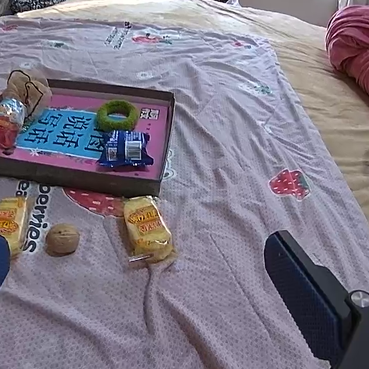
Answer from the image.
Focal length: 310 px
Nearer to camera: the yellow pack @ (x=147, y=229), or the dark tray @ (x=62, y=177)? -> The yellow pack.
What is the direct line distance between the yellow pack @ (x=147, y=229) and the dark tray @ (x=62, y=177)? -> About 0.140 m.
Planning a pinch grasp: is the yellow pack @ (x=147, y=229) narrower than the 0.029 m finger gap? -> Nope.
